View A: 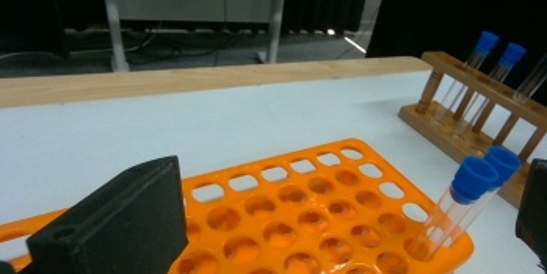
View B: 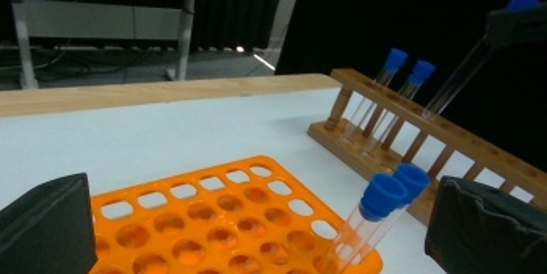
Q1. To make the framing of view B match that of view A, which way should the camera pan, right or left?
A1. left

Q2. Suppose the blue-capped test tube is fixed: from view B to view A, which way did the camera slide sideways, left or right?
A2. left

